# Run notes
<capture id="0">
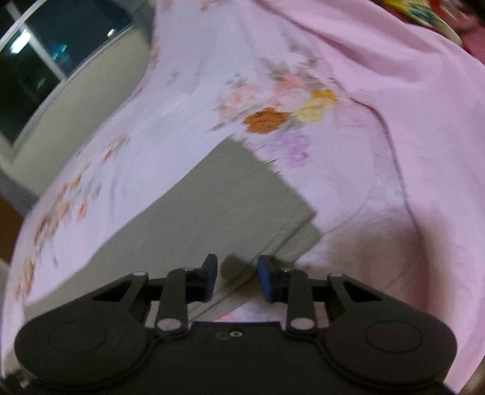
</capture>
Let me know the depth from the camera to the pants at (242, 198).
About 20.7 centimeters.
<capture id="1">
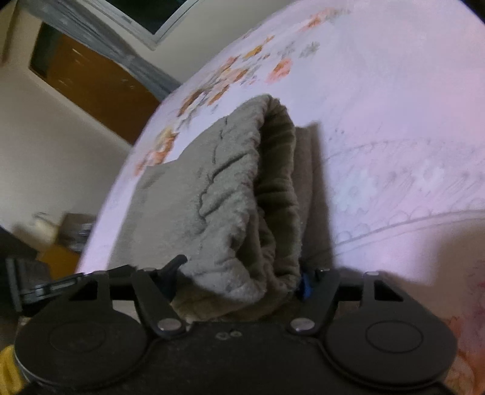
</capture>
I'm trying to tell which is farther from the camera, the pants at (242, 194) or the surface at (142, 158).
The surface at (142, 158).
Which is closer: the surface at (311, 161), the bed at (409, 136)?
The bed at (409, 136).
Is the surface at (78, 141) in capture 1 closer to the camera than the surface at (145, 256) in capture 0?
No.
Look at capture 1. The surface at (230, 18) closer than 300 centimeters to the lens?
Yes.
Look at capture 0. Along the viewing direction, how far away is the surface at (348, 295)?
About 7.0 centimeters.
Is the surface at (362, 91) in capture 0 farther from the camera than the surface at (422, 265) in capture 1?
Yes.
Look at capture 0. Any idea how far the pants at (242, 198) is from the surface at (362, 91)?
About 20.5 centimeters.
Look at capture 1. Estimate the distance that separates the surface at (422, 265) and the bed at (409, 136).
About 9.1 centimeters.
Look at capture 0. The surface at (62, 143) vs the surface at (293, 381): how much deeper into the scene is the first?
About 140.8 centimeters.
